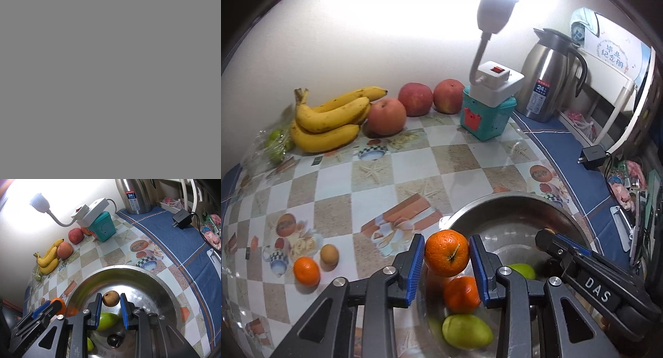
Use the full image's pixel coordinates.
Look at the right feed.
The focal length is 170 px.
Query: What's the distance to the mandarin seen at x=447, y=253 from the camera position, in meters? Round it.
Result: about 0.11 meters
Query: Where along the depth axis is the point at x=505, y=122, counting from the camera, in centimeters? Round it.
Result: about 29 centimeters
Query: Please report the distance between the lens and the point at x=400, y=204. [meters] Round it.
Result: about 0.22 meters
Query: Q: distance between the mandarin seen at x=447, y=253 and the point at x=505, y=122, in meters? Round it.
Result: about 0.27 meters
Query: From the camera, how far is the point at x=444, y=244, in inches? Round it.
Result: about 5 inches
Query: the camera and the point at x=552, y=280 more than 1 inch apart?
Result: yes
